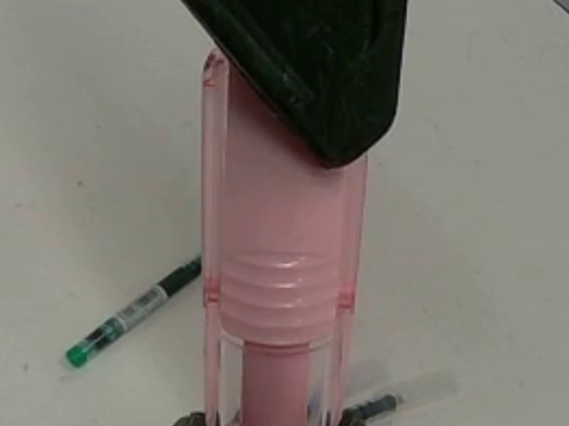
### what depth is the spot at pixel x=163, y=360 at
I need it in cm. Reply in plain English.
I'd say 40.7 cm.

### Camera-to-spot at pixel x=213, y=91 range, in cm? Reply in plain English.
About 13.8 cm.

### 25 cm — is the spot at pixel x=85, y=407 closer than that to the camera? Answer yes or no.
no

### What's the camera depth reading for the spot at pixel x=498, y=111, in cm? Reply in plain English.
Approximately 59.6 cm.

